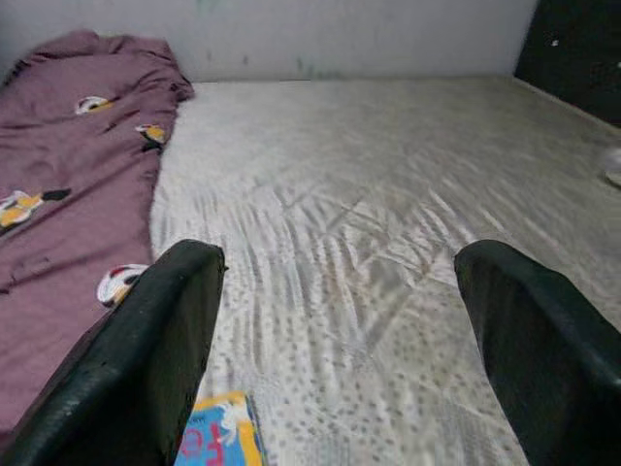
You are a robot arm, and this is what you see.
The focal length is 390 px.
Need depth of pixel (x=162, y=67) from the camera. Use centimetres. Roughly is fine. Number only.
111
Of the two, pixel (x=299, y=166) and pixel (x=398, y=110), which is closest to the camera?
pixel (x=299, y=166)
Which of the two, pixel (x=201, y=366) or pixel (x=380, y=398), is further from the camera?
pixel (x=380, y=398)
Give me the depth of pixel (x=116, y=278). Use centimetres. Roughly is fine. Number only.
56
